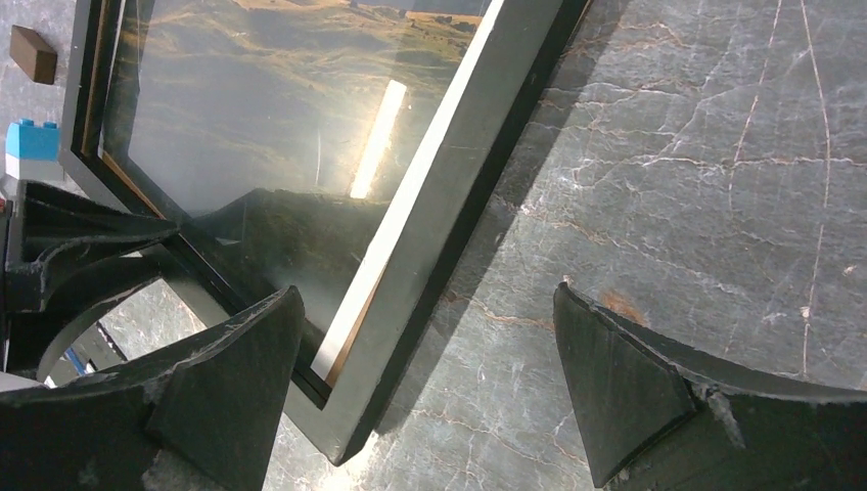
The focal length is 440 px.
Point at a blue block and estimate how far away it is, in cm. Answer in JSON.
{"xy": [31, 140], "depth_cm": 38.7}
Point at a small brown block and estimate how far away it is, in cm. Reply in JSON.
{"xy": [34, 55], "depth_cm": 38.6}
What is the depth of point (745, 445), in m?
0.059
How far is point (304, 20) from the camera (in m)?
0.227
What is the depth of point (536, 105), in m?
0.173
